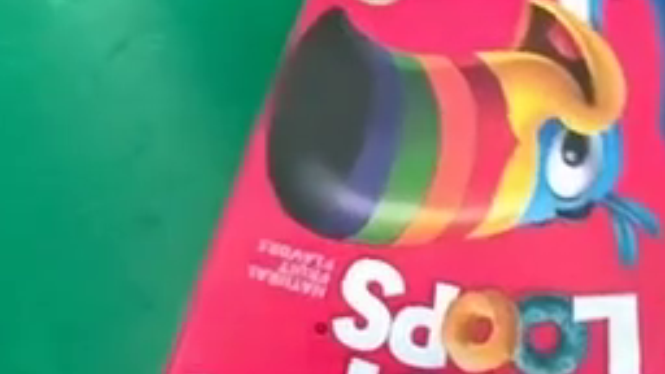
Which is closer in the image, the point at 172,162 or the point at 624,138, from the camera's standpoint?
the point at 624,138

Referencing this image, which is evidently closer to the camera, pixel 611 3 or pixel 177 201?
pixel 611 3

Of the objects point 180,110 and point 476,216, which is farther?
point 180,110

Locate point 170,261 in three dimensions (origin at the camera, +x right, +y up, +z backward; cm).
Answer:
(-3.0, -1.4, -15.7)

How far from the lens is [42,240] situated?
0.161 metres

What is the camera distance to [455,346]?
4.17 inches

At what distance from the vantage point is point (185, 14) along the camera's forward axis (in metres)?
0.177

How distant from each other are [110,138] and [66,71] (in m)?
0.019

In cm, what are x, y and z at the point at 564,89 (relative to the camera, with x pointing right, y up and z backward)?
(3.1, 1.3, -11.6)

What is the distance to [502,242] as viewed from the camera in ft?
0.360

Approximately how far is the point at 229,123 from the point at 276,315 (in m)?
0.066

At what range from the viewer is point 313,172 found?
11.5 cm

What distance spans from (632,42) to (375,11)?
3.5cm

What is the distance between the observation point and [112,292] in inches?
6.16

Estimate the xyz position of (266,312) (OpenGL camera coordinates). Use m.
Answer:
(-0.009, -0.017, -0.110)

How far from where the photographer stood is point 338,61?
4.74 inches

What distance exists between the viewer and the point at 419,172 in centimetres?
11.3

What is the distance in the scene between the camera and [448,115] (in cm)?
11.6

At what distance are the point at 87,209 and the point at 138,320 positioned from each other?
0.082 ft

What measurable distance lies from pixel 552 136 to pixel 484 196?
12 mm
